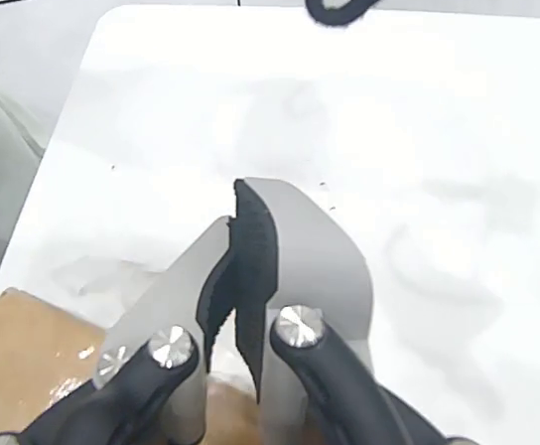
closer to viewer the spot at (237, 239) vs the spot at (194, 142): spot at (237, 239)
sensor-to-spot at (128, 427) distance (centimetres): 7.2
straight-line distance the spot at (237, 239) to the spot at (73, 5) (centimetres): 147.7
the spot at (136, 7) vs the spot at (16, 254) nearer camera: spot at (16, 254)
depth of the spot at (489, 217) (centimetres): 35.6
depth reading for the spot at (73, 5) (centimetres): 132.5
